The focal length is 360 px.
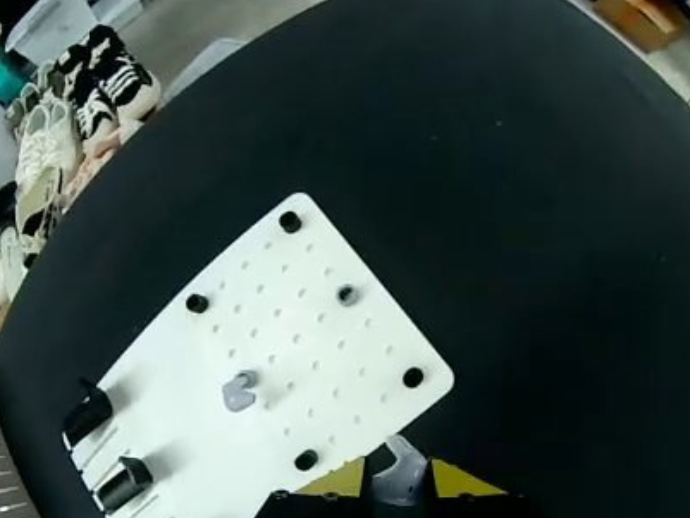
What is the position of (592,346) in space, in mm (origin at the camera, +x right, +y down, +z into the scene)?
(159, 52, 190)

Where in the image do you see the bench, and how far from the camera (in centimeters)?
(530, 202), 22.3 centimeters

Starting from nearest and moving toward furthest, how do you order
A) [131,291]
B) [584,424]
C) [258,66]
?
[584,424] → [131,291] → [258,66]

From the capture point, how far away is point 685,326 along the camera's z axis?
179mm

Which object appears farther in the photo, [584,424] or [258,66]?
[258,66]

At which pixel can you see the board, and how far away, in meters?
(308, 353), 0.210 meters

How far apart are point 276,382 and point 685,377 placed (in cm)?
29.5

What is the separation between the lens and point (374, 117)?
0.259 meters

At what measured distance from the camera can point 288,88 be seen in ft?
0.925

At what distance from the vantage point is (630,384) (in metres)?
0.177

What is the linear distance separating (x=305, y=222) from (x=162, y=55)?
1.930 meters

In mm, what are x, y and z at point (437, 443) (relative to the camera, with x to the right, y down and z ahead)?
(53, 108, 190)

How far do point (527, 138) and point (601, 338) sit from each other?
15.4 cm

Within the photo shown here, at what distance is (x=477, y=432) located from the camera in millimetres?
187

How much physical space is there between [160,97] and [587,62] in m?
0.771

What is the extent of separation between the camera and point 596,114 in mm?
237

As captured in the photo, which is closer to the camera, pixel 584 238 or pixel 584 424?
pixel 584 424

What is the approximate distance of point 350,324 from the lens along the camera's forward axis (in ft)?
0.692

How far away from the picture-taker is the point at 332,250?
22.5 cm
